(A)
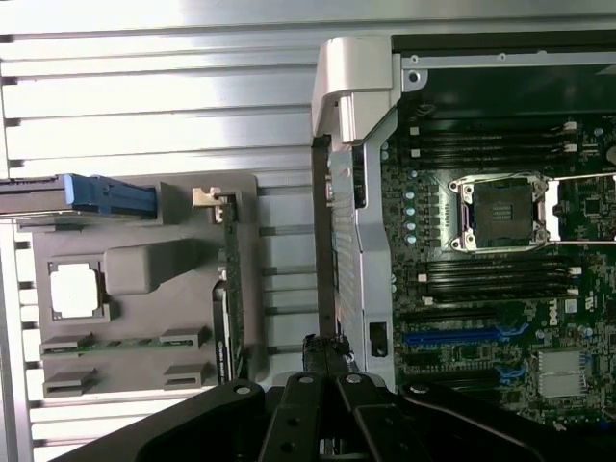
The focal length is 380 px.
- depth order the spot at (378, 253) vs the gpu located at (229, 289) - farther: the gpu located at (229, 289)
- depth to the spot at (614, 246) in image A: 15 inches
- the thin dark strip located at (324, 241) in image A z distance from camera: 14 inches
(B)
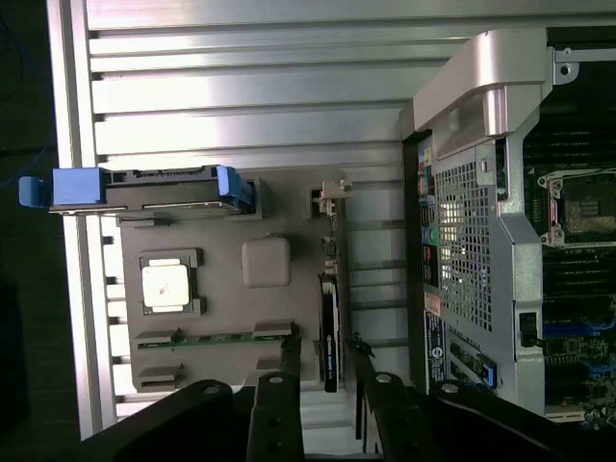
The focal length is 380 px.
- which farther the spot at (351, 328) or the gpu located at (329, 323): the spot at (351, 328)
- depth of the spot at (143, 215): 12 inches
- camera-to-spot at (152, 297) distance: 14 inches
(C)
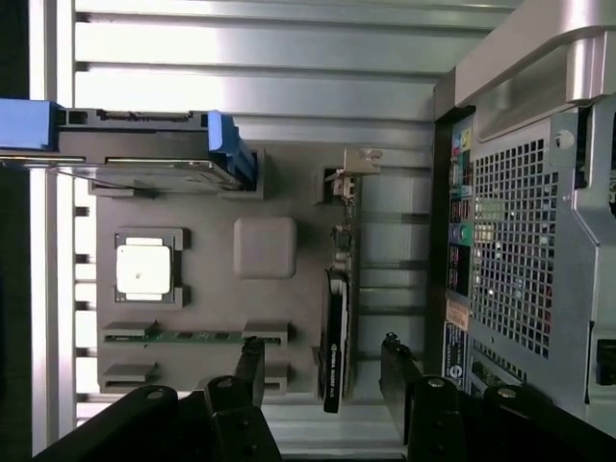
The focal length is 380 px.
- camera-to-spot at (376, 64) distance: 12 inches
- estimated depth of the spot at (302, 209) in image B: 15 inches
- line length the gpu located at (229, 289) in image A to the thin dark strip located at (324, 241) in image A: 4 inches
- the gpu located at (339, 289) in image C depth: 10 inches
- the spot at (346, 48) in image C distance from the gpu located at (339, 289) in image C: 8 inches
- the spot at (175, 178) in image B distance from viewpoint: 9 inches
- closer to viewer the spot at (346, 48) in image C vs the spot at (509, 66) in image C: the spot at (509, 66) in image C
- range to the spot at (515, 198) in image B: 9 inches
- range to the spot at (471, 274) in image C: 11 inches
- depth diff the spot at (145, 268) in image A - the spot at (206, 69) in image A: -5 inches
